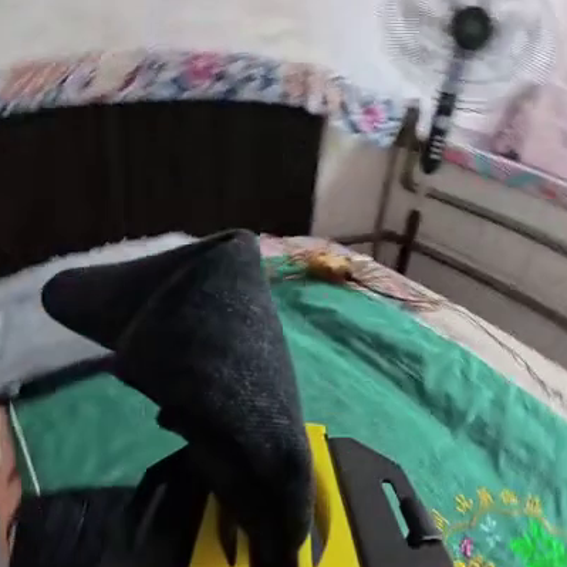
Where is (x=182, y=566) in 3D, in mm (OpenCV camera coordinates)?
(-20, 53, 62)

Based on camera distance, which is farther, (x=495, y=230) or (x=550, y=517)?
(x=495, y=230)

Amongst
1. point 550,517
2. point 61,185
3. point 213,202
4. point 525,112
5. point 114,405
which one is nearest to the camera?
point 550,517

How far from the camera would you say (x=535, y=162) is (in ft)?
7.125

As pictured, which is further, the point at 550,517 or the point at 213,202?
the point at 213,202

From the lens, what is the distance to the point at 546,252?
1.417 m

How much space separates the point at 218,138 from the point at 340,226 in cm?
74.8

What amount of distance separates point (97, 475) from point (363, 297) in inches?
29.34

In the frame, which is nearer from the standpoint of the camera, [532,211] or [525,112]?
[532,211]

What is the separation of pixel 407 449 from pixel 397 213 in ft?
5.005

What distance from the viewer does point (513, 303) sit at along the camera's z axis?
154.1 cm

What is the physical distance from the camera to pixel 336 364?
2.538 ft

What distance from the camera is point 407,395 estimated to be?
713 mm

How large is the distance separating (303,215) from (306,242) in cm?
15.3

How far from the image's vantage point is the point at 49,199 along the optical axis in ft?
3.308

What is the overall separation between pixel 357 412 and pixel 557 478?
36.7 cm

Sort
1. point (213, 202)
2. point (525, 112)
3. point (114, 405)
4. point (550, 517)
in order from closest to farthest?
point (550, 517)
point (114, 405)
point (213, 202)
point (525, 112)

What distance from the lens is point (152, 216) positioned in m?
1.210

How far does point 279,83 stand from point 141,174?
0.513 m

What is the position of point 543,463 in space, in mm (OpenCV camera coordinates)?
(445, 266, 542)

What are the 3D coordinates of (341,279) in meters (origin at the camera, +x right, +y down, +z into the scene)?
(0.154, -0.015, 1.089)

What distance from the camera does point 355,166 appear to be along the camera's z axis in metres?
1.731

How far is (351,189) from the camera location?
1.772 m
